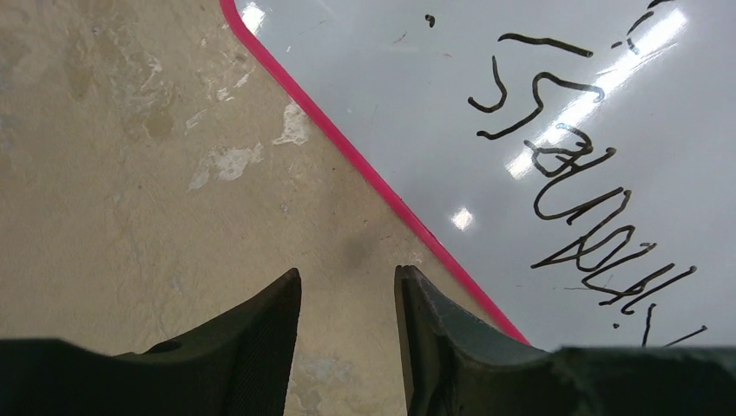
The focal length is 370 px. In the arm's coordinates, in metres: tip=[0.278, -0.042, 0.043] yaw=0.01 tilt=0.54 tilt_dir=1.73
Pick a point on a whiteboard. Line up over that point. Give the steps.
Whiteboard: pixel (528, 116)
Spot straight below the gripper: (363, 239)
Gap right in the image: about 0.070 m
Gap up in the image: about 0.059 m
Image right, in the arm's axes = (cos(yaw), sin(yaw)) = (cos(0.01), sin(0.01)) = (1.000, 0.010)
Image up, in the arm's axes = (-sin(yaw), cos(yaw)) = (-0.010, 1.000)
Move = gap right * image right + gap up * image up = 0.070 * (1.000, 0.010) + 0.059 * (-0.010, 1.000) = (0.069, 0.060) m
Target = tip + move = (0.278, -0.042) + (0.069, 0.060) = (0.347, 0.018) m
Length of the move = sqrt(0.069^2 + 0.060^2) = 0.091 m
Lined up before the move (within 0.02 m)? 0.091 >= 0.02, so no
